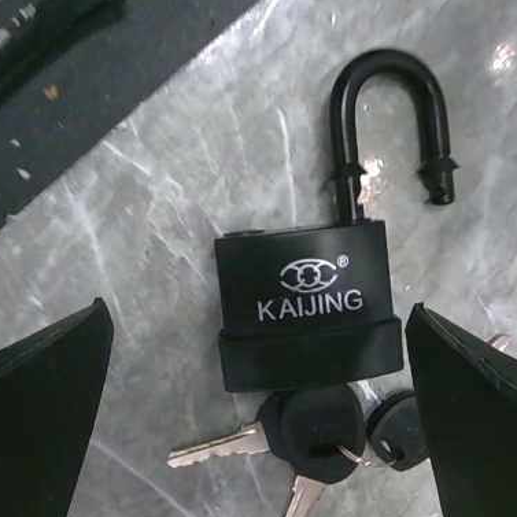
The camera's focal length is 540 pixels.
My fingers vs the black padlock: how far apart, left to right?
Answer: right by 16 mm
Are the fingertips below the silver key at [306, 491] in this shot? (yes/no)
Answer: no
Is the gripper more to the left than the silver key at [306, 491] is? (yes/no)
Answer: yes
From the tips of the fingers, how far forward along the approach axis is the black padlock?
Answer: roughly 7 mm
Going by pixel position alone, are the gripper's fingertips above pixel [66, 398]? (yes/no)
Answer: yes
